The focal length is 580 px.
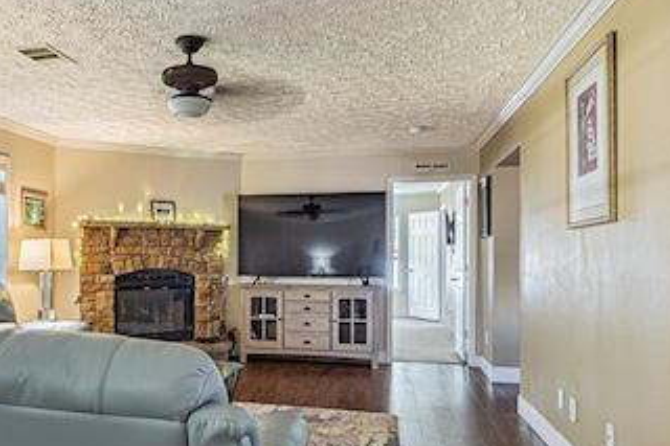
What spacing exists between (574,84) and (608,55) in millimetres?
495

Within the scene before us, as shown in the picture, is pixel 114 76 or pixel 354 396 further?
pixel 354 396

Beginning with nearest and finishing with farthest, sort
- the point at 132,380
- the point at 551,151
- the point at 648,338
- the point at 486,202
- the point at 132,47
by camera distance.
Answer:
1. the point at 132,380
2. the point at 648,338
3. the point at 132,47
4. the point at 551,151
5. the point at 486,202

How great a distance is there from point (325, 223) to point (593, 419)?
3.97m

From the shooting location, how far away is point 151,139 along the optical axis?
5.91 meters

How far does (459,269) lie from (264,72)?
14.8 feet

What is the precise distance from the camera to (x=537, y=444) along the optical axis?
3969 millimetres

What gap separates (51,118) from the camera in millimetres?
4948

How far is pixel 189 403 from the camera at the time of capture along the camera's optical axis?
4.00 feet

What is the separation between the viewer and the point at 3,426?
4.01 feet

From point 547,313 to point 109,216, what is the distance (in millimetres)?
4397

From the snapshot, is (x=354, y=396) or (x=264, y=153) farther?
(x=264, y=153)

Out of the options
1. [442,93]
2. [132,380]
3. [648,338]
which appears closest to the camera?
[132,380]

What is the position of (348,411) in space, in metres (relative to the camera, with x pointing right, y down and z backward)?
(0.07, 1.44, -4.50)

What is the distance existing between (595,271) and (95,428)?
2671mm

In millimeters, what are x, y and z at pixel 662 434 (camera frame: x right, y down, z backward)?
(1196, 809, -2481)

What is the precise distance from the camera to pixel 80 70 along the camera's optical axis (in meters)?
3.68

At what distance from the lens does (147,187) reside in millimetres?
6416

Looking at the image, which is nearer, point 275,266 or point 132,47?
point 132,47

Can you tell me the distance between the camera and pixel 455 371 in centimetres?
632

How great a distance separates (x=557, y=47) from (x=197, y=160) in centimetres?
419

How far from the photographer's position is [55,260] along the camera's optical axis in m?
5.13

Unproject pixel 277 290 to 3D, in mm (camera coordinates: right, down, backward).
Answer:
(-689, 764, -6579)
